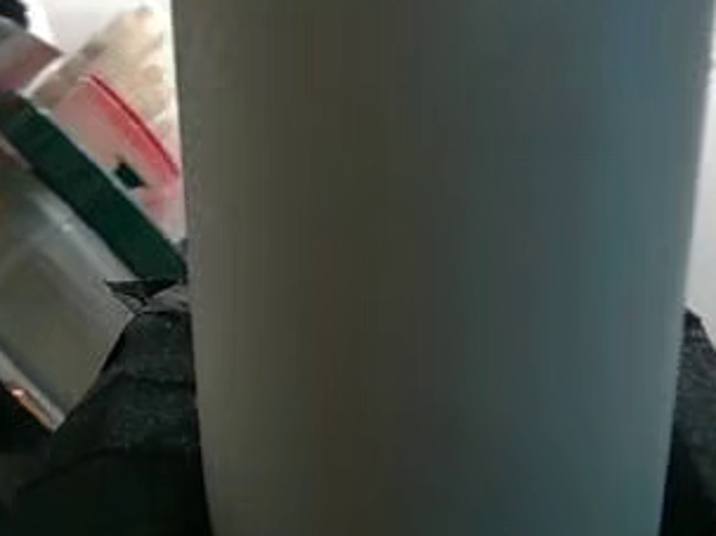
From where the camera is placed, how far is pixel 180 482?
64 mm

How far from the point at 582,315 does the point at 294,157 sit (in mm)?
19

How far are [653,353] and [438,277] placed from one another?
1.4cm

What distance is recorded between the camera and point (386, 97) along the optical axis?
0.171 ft

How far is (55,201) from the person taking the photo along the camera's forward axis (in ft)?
3.035

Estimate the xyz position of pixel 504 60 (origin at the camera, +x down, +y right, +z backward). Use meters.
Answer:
(-0.011, 0.008, -0.052)

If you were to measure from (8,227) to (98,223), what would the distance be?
106 mm

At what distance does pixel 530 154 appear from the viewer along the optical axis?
0.173 ft

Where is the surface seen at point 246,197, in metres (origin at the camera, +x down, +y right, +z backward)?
(-0.004, -0.007, -0.056)

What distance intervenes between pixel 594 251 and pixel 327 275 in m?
0.015

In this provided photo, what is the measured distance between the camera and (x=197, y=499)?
0.211 feet

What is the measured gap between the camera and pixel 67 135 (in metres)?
0.979

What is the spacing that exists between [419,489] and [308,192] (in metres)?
0.019

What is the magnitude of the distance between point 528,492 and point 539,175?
1.9 centimetres

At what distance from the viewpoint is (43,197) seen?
3.008ft

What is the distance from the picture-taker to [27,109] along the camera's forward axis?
0.993 meters

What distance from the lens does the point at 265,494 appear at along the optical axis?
0.198ft

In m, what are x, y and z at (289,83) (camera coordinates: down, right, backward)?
(-0.010, -0.004, -0.053)
